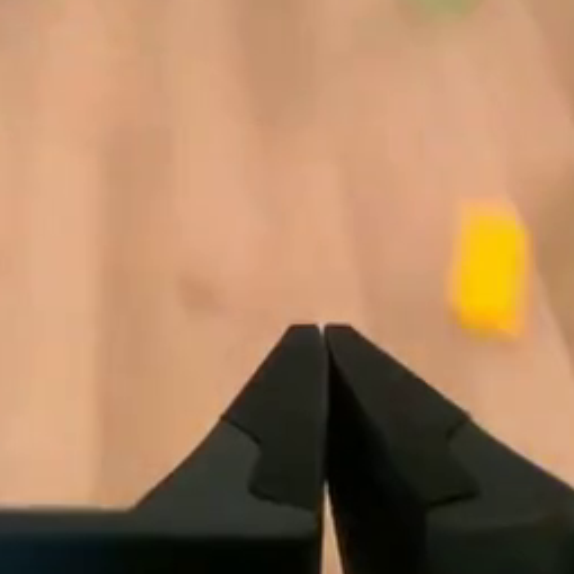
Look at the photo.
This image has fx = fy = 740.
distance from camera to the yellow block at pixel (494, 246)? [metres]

0.381 metres

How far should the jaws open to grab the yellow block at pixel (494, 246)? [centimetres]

3.8 centimetres

